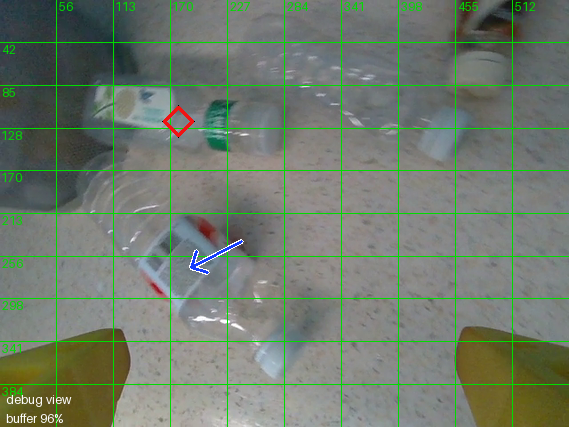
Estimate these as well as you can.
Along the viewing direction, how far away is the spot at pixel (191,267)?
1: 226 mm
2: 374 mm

1

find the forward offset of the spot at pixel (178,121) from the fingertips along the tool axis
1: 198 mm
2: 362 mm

1

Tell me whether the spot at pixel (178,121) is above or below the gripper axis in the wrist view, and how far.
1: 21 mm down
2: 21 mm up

2

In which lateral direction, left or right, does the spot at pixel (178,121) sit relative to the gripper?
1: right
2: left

2

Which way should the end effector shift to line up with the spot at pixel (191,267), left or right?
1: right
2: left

2

